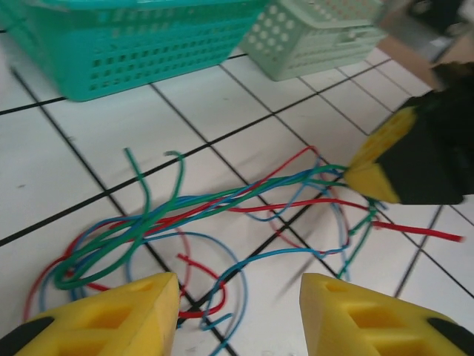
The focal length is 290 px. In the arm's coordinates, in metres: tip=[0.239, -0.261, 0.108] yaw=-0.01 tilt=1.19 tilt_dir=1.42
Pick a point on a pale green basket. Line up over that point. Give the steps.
Pale green basket: pixel (298, 37)
Spot straight below the gripper: (181, 346)
Offset right in the image ~ 0.078 m
Offset up in the image ~ 0.289 m
Image right, in the arm's axes = (cos(yaw), sin(yaw)) = (cos(-0.01), sin(-0.01)) = (1.000, -0.010)
Image up, in the arm's axes = (-sin(yaw), cos(yaw)) = (0.010, 1.000)
Move = offset right * image right + offset up * image up = 0.078 * (1.000, -0.010) + 0.289 * (0.010, 1.000) = (0.081, 0.288) m
Target = tip + move = (0.239, -0.261) + (0.081, 0.288) = (0.320, 0.027) m
Distance to move = sqrt(0.081**2 + 0.288**2) = 0.299 m
Already lined up (within 0.02 m)? 0.299 >= 0.02, so no
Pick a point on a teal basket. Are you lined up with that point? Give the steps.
Teal basket: pixel (98, 47)
Spot straight below the gripper: (181, 346)
Offset right in the image ~ -0.093 m
Offset up in the image ~ 0.164 m
Image right, in the arm's axes = (cos(yaw), sin(yaw)) = (cos(-0.01), sin(-0.01)) = (1.000, -0.010)
Image up, in the arm's axes = (-sin(yaw), cos(yaw)) = (0.010, 1.000)
Move = offset right * image right + offset up * image up = -0.093 * (1.000, -0.010) + 0.164 * (0.010, 1.000) = (-0.091, 0.165) m
Target = tip + move = (0.239, -0.261) + (-0.091, 0.165) = (0.148, -0.096) m
Distance to move = sqrt((-0.091)**2 + 0.165**2) = 0.188 m
Lined up (within 0.02 m)? 0.188 >= 0.02, so no
